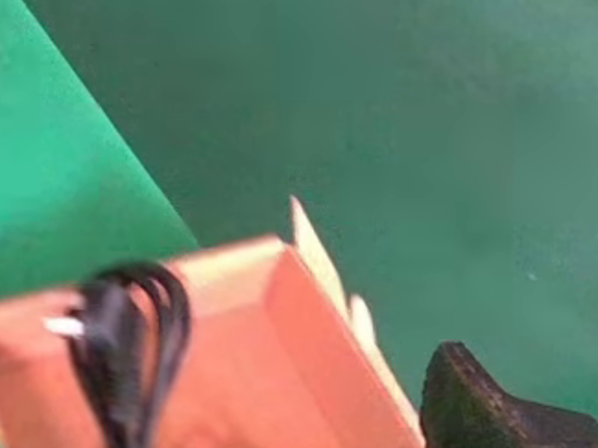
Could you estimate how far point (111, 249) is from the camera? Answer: From the lens, point (111, 249) is about 0.49 metres away.
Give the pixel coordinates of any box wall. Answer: (338, 367)
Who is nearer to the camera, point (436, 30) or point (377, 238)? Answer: Of point (436, 30) and point (377, 238), nearest the camera position is point (377, 238).
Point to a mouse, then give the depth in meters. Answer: I'd need a view that shows the mouse, and this one doesn't.
